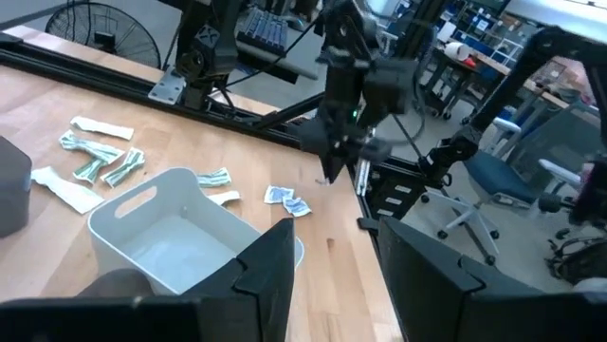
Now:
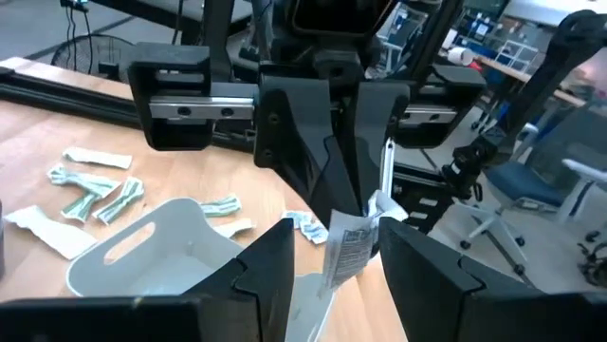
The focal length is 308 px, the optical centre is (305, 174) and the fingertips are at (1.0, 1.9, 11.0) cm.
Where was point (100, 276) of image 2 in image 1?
[111, 228]
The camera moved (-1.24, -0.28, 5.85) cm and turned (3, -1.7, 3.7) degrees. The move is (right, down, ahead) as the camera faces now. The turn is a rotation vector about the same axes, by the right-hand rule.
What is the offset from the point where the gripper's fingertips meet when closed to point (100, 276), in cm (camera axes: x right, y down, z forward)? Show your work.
Match in image 1: (111, 228)
Lens distortion: small
With the camera's turn undone = (111, 228) rotated by (-3, 1.7, -3.7) degrees = (126, 256)
Shift in x = 126 - 100 = 26 px
Pixels from centre = 126 - 305 = -179 px
Depth = (focal length · move right - pixels from centre · move ahead) / shift = (308 · (-1.24) - (-179) · 5.85) / 26 = (-381.92 - (-1047.15)) / 26 = 665.23 / 26 = 25.6 cm
Right of the camera ≈ -17.3 cm
Down from the camera ≈ 8.7 cm
Offset = (right, down, depth) - fingertips = (-17.3, 8.7, 25.6) - (1.0, 1.9, 11.0) = (-18.3, 6.8, 14.6) cm
If I closed now, would that point be between the fingertips? no
